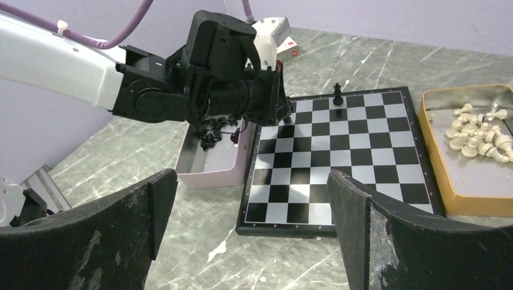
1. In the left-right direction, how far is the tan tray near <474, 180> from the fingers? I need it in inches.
Right: 11.9 in.
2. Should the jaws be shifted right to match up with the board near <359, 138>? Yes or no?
Yes.
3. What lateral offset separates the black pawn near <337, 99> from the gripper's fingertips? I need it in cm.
Right: 14.7 cm.
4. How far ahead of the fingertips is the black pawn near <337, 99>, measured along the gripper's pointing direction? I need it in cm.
29.9 cm.
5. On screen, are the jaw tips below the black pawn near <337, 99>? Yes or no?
Yes.
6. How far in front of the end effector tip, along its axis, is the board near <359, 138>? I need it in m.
0.206 m.
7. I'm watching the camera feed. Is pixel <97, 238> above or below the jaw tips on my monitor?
Below.
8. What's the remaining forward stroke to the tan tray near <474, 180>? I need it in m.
0.112 m.
